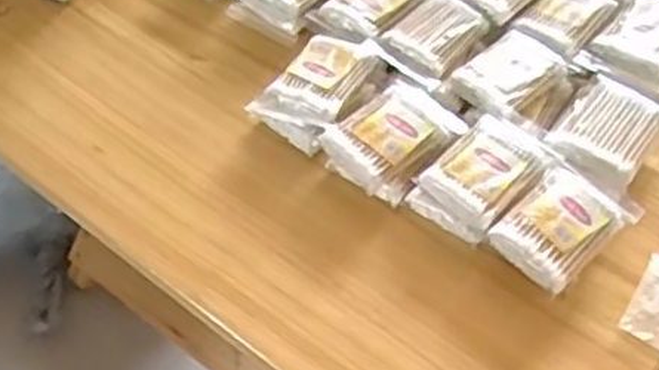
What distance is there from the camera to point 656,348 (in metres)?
0.529

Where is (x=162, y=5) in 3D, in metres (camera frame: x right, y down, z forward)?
(-0.142, -0.153, 0.726)

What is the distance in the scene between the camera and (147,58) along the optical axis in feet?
2.241

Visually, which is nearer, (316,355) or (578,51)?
(316,355)

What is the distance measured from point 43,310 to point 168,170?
573 millimetres

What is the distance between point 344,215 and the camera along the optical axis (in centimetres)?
59.4

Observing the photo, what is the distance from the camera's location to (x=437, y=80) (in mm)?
636

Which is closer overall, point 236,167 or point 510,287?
point 510,287

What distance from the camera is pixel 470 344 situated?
53.2 centimetres

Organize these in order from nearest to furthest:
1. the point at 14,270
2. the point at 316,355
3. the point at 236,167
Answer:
the point at 316,355 → the point at 236,167 → the point at 14,270

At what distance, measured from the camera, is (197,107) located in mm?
652

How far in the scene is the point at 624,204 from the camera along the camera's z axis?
22.33 inches

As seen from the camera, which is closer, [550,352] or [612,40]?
[550,352]

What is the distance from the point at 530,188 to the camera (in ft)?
1.863

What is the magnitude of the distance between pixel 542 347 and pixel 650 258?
10.2cm

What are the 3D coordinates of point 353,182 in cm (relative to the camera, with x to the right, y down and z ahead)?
(1.6, -0.2, 59.7)

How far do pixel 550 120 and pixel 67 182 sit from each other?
0.348 m

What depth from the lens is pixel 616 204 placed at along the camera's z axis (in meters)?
0.558

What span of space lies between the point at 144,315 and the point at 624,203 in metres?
0.640

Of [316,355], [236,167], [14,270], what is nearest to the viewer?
[316,355]

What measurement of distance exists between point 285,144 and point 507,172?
16.2 centimetres

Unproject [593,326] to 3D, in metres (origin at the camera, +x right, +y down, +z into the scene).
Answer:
(0.166, 0.089, 0.541)

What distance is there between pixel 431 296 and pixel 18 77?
36.1cm
